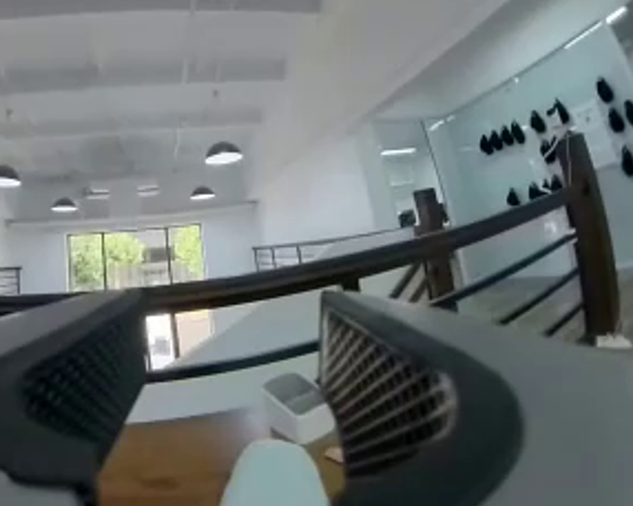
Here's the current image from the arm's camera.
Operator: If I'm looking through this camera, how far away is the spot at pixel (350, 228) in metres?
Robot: 4.41 meters
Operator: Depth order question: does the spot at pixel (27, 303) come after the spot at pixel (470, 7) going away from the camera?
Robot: no
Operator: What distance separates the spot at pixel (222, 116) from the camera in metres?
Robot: 5.27 meters
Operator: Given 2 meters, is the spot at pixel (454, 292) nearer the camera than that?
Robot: yes
